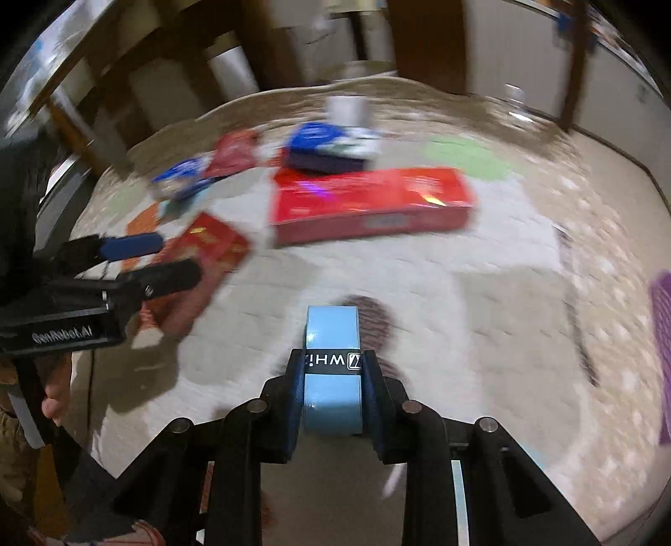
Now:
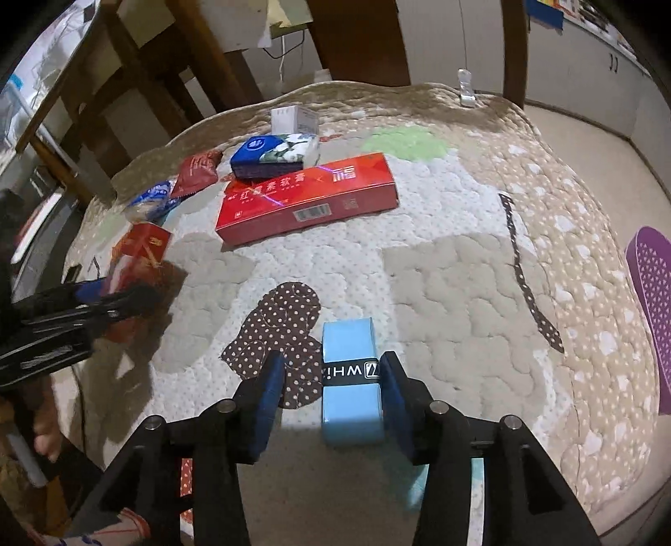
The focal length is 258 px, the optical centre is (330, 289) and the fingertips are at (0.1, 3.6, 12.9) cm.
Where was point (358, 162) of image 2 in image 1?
[430, 174]
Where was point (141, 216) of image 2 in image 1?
[169, 194]
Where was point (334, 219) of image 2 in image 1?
[402, 231]
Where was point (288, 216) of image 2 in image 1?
[357, 221]
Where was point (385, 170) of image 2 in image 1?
[460, 189]
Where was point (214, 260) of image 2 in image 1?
[262, 257]
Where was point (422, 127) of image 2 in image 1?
[480, 142]
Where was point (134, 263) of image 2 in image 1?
[174, 251]
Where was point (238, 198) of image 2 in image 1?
[296, 190]
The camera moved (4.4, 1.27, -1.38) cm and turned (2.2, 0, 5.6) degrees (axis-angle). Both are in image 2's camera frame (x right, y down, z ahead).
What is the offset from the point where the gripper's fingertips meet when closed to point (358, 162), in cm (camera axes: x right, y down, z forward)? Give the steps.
Same point in image 1: (430, 174)
Lens distortion: too large to triangulate
Depth by eye ≈ 17.1 cm
Right of the camera ≈ 2.0 cm
Down from the camera ≈ -9.2 cm
From the fingertips = (right, down, depth) - fingertips = (2.0, -9.2, 17.1) - (0.1, 3.6, 12.9) = (1.9, -12.8, 4.2) cm
If I closed now, would that point be between the fingertips? no
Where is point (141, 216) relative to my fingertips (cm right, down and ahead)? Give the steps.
Same point in image 1: (169, 194)
Lens distortion: too large to triangulate
Depth by eye ≈ 22.7 cm
Right of the camera ≈ -21.5 cm
Down from the camera ≈ -8.4 cm
From the fingertips = (right, down, depth) - fingertips = (-21.5, -8.4, 22.7) - (0.1, 3.6, 12.9) = (-21.6, -12.0, 9.8) cm
If I closed now, would that point be between the fingertips? no
